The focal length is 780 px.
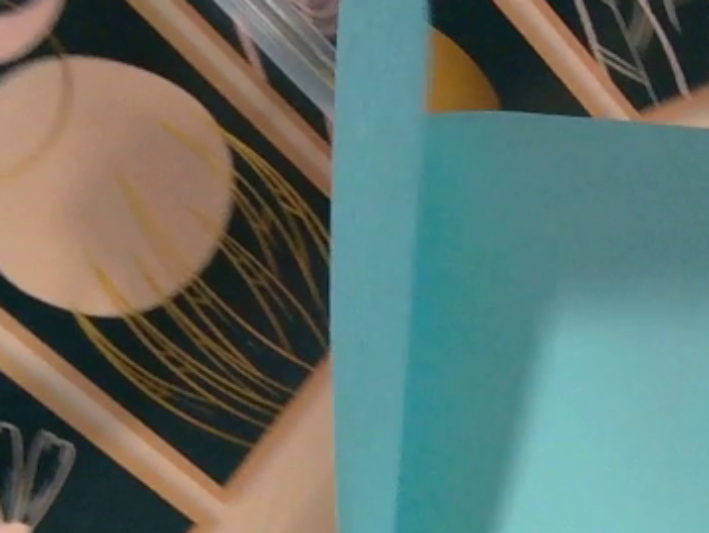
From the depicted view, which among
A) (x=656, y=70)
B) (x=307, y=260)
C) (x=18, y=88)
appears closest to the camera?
(x=656, y=70)

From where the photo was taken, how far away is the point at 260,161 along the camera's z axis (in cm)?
83.9

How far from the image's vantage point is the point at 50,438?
71.1 cm

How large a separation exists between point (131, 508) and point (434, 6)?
54.2 cm

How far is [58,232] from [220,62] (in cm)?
24.8

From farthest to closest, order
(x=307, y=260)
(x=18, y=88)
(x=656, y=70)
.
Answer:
(x=307, y=260) > (x=18, y=88) > (x=656, y=70)

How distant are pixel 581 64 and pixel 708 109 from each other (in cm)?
10.7

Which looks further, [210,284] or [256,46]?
[256,46]

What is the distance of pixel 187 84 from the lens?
818 millimetres

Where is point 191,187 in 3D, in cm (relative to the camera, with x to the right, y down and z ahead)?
(-16.7, -8.0, 80.5)

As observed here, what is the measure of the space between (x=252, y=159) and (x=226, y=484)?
0.338m

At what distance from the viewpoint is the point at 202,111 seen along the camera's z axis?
82.1 cm

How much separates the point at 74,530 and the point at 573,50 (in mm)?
610

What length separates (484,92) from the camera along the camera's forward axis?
2.485 feet

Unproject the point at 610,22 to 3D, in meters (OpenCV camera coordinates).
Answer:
(0.192, -0.181, 0.609)

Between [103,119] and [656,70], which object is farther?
[103,119]

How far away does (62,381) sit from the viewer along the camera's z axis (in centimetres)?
72.4

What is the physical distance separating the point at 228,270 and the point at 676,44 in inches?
17.94

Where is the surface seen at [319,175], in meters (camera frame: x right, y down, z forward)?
(-0.038, -0.098, 0.864)

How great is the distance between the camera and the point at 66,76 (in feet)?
2.520

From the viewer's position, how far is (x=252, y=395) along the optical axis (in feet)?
2.615

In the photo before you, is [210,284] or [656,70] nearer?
[656,70]

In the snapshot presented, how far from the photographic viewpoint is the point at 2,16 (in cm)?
75.2
